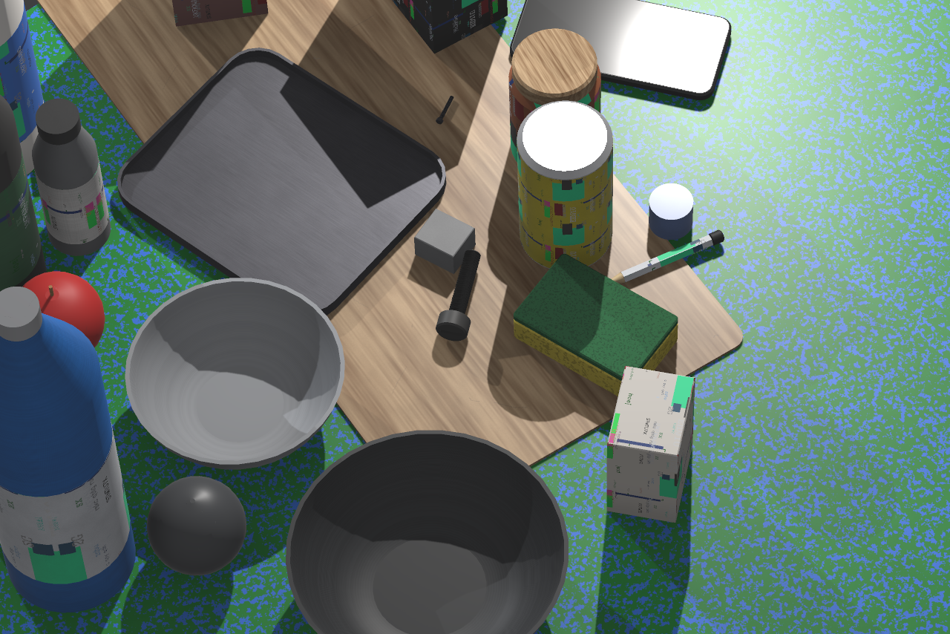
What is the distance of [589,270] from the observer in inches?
109.40

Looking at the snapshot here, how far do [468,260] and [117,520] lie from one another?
33.8 centimetres

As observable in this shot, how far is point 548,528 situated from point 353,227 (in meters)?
0.301

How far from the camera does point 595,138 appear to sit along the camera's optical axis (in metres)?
2.726

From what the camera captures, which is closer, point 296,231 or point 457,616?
point 457,616

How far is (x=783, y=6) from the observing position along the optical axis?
2939 mm

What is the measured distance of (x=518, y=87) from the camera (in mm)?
2783

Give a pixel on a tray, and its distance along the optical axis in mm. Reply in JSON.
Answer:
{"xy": [282, 179], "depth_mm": 2859}

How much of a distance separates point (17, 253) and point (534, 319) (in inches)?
14.15

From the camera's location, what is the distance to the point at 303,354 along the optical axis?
2765mm

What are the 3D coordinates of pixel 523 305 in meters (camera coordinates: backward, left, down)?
(-2.764, -0.034, -0.008)

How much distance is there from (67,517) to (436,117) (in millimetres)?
479

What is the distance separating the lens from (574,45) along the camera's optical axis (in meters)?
2.791

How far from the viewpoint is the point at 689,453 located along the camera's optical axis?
272.5 cm

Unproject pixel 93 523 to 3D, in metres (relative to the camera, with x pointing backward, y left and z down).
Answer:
(-2.598, 0.248, 0.135)

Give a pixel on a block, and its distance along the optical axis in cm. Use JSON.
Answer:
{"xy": [444, 240], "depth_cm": 280.4}

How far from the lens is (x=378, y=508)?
2.697 metres

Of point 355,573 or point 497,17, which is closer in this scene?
point 355,573
